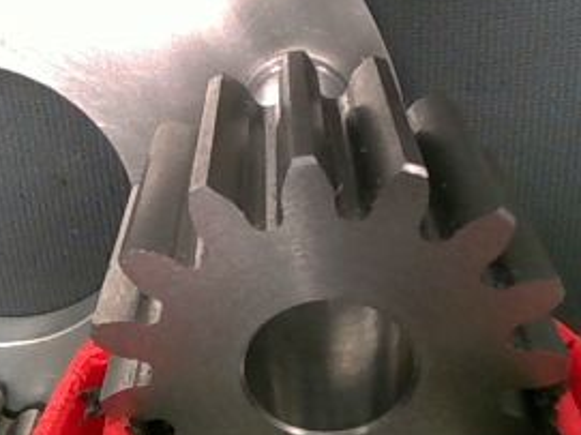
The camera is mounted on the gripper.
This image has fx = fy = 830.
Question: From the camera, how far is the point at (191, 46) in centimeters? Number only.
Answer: 11.6

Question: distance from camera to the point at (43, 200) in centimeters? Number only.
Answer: 13.4

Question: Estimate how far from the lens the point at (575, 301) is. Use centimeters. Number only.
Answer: 14.7

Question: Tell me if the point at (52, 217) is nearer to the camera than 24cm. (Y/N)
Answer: Y

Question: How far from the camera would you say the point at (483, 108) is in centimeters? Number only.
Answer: 12.9

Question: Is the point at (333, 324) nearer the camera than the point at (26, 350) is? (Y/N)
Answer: Y

